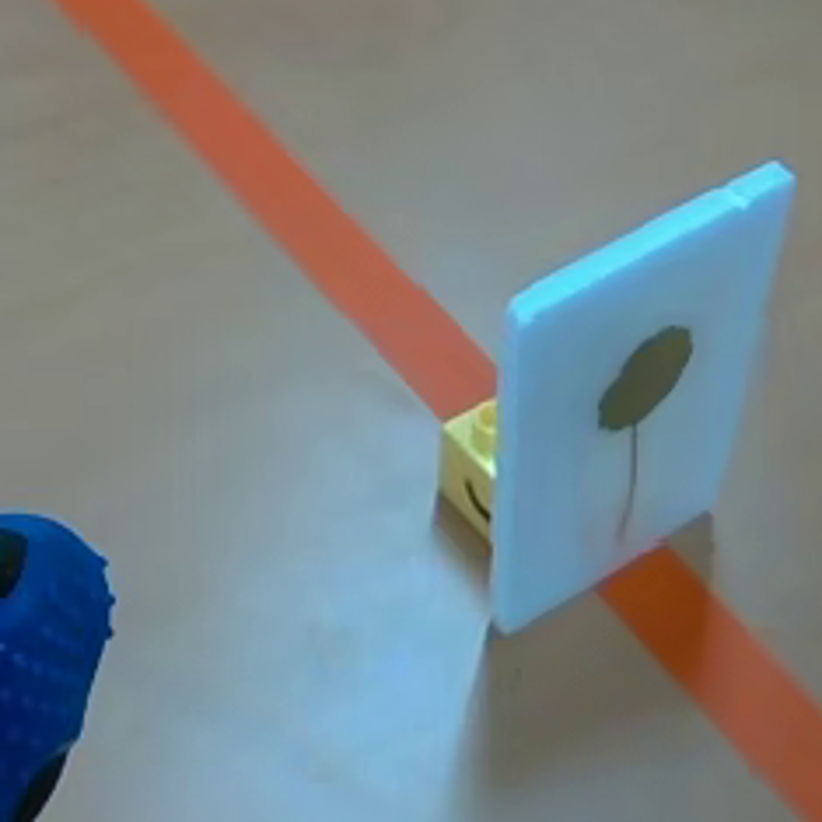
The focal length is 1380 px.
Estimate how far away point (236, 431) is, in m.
0.28
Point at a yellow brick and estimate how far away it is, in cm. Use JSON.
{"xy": [466, 470], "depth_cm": 26.5}
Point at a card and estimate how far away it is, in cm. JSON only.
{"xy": [641, 397], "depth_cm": 22.9}
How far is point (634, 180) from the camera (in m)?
0.34
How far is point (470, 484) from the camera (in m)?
0.27
